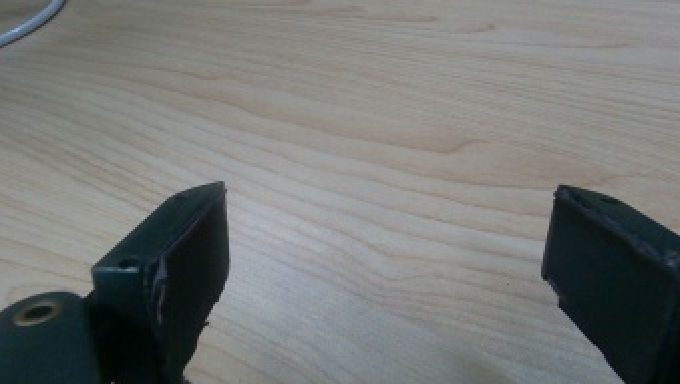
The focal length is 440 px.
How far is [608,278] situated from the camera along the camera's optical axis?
77mm

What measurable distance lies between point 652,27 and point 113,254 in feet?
0.892

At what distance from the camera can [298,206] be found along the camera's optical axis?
16.1 cm

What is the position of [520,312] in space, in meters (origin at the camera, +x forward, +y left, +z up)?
(0.126, -0.052, -0.035)

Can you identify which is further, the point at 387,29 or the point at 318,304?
the point at 387,29

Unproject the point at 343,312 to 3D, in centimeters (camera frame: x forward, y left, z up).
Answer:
(13.1, -0.1, -3.6)

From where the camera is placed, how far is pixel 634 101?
7.33 inches

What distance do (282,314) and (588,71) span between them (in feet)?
0.588

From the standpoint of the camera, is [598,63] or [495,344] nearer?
[495,344]

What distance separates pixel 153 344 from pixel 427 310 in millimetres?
84

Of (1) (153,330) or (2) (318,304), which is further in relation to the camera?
(2) (318,304)

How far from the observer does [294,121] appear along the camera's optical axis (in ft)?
0.643

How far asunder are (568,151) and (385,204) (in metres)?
0.076

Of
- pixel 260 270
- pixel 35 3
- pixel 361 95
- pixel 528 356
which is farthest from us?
pixel 35 3

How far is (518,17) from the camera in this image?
0.801ft

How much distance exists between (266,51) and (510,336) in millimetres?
191

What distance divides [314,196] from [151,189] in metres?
0.066

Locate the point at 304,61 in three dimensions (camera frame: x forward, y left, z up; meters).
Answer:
(0.231, 0.019, 0.069)

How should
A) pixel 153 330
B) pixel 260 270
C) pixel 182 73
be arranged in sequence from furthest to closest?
pixel 182 73
pixel 260 270
pixel 153 330

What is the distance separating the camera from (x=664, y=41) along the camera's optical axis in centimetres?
21.6

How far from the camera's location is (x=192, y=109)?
8.24 inches

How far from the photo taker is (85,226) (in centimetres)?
16.4

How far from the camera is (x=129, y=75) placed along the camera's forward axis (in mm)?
237
